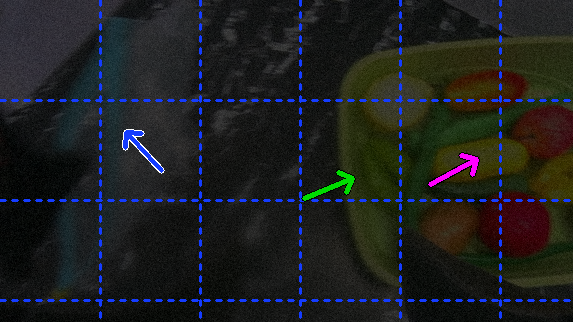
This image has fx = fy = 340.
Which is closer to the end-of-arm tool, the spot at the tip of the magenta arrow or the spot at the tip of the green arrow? spot at the tip of the green arrow
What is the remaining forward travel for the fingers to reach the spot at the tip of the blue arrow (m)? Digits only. 0.280
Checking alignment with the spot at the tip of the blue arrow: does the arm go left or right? left
